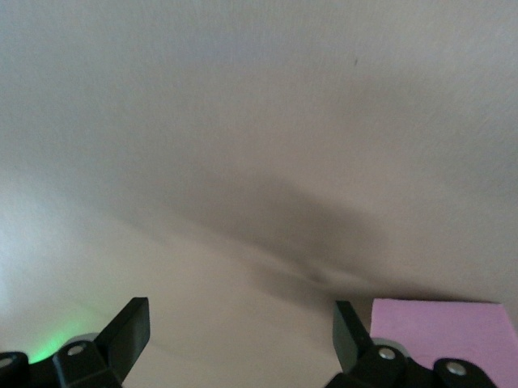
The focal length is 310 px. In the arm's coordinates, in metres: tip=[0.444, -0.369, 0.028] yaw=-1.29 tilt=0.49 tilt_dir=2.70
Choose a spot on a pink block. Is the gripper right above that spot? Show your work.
Pink block: pixel (475, 333)
Spot straight below the gripper: (263, 274)
Error right in the image ≈ 0.107 m
Error up in the image ≈ 0.012 m, after correcting for the viewing angle (in raw pixels, the point is below the landing spot)
Image right, in the arm's axes = (cos(yaw), sin(yaw)) = (cos(-1.29), sin(-1.29)) = (0.277, -0.961)
Image up, in the arm's axes = (-sin(yaw), cos(yaw)) = (0.961, 0.277)
Move = error right · image right + error up · image up = 0.107 · (0.277, -0.961) + 0.012 · (0.961, 0.277) = (0.041, -0.100) m
Goal = tip + move = (0.444, -0.369) + (0.041, -0.100) = (0.485, -0.469) m
Distance to move = √(0.041² + (-0.100)²) = 0.108 m
Lined up (within 0.02 m)? 0.108 ≥ 0.02, so no
